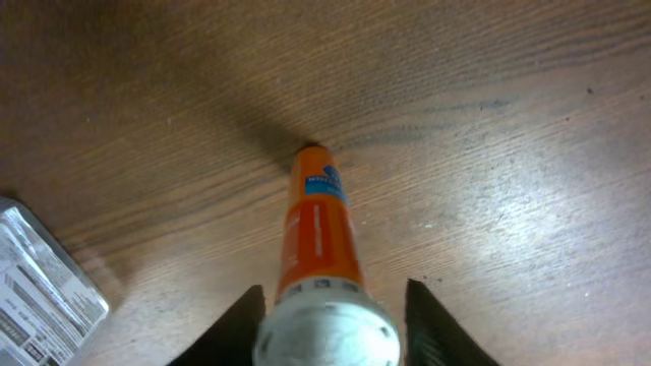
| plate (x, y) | plate not visible |
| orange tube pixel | (320, 229) |
